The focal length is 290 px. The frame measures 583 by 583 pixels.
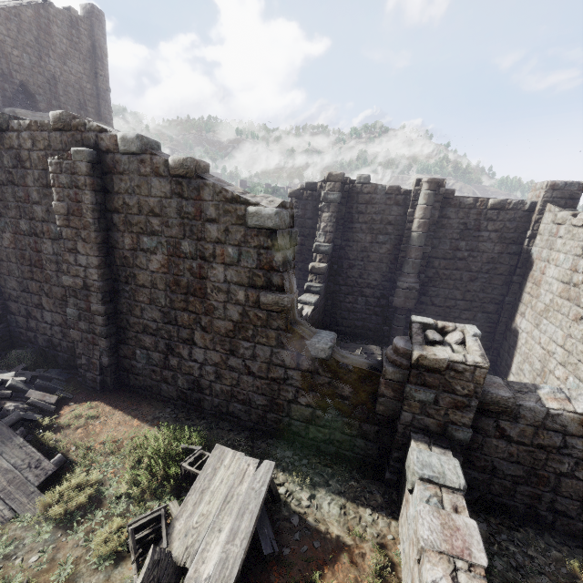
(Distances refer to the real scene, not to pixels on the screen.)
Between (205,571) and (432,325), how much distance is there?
6.05 m

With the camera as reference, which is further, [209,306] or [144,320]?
[144,320]

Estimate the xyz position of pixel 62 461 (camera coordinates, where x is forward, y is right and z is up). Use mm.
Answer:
(5957, -4682, -3472)

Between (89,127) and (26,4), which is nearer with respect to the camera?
(89,127)

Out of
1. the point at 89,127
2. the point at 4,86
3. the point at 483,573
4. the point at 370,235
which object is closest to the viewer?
the point at 483,573

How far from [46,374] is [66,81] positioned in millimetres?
26596

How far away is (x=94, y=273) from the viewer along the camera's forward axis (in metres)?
7.82

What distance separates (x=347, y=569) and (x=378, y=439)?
2.55m

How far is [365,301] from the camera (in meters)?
15.7

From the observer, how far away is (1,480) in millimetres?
5406

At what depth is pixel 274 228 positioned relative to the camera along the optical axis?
6.37 m

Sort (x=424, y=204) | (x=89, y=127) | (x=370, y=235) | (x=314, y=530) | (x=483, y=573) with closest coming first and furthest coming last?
(x=483, y=573)
(x=314, y=530)
(x=89, y=127)
(x=424, y=204)
(x=370, y=235)

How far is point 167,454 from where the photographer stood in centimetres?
628

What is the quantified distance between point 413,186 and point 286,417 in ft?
39.3

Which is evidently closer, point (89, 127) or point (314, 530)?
point (314, 530)

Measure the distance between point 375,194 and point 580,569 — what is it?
525 inches

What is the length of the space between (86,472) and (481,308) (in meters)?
15.9

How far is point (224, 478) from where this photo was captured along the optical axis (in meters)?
5.50

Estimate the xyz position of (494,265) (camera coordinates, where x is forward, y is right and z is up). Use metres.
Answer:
(13.41, 9.32, 1.19)

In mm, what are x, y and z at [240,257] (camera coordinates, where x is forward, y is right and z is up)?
(6844, -1187, 802)

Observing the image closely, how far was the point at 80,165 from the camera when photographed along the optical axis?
7.08m

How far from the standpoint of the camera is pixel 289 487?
20.9ft

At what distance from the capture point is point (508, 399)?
18.7ft
